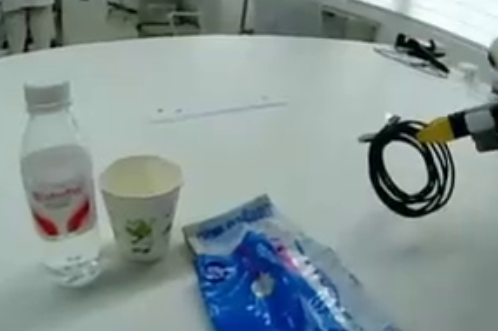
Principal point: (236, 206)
### Hey, could you tell me where the bottle sits relative to the gripper camera? Give me x, y, z in mm, with the axes defined as x right, y down, z forward.
(-123, -23, 232)

### Roughly where is the paper cup relative to the camera, in mm? Use x right, y down, z forward for the axes and give x, y, z.
(-74, 12, 296)

